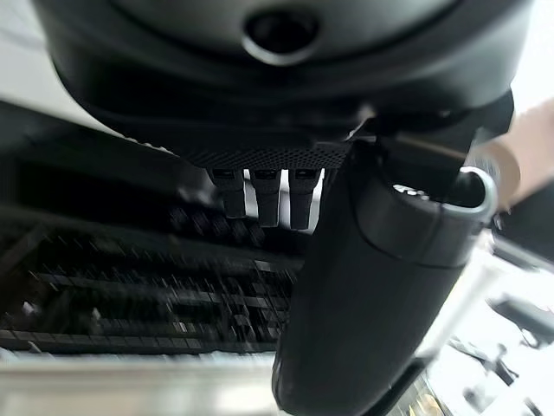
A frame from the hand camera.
Query: Where along the depth axis is point (388,283), counting from the camera?
A. 12 centimetres B. 6 centimetres
Result: B
Query: Distance of point (306,186) from the lens?
A. 15 centimetres B. 66 centimetres C. 7 centimetres D. 31 centimetres
Result: A
Query: Given point (340,199) and point (343,36), return the one closer to the camera.
A. point (343,36) B. point (340,199)
Result: A
Query: Depth reading at point (441,267)?
A. 6 centimetres B. 3 centimetres
Result: A
